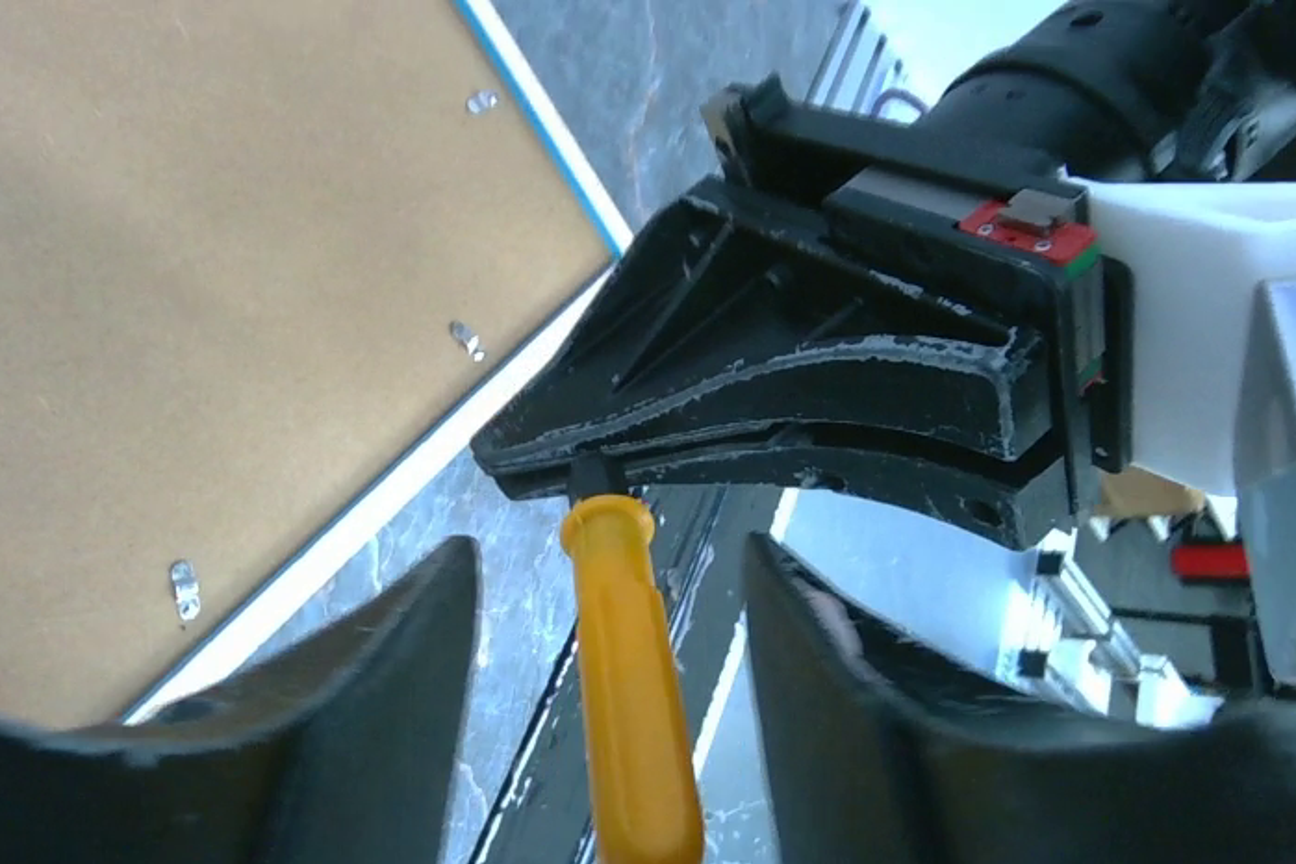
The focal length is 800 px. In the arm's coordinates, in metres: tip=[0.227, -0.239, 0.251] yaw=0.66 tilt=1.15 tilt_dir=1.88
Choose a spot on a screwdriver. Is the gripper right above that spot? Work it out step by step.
Screwdriver: at (635, 714)
Where the gripper would land: (599, 547)
Offset right in the image: about -0.009 m (measured in the arm's xy plane; from this camera angle, the point appears right of the landing spot)
Offset up in the image: about -0.027 m
Image right, in the arm's axes = (cos(yaw), sin(yaw)) = (cos(0.66), sin(0.66)) = (0.790, 0.613)
Image up, in the arm's axes = (-sin(yaw), cos(yaw)) = (-0.613, 0.790)
Move = offset right * image right + offset up * image up = -0.009 * (0.790, 0.613) + (-0.027) * (-0.613, 0.790) = (0.009, -0.027) m
New position = tip + move = (0.227, -0.239) + (0.009, -0.027) = (0.236, -0.266) m
Distance to move = sqrt(0.009^2 + (-0.027)^2) = 0.028 m
Lined up (within 0.02 m)? 0.028 >= 0.02, so no
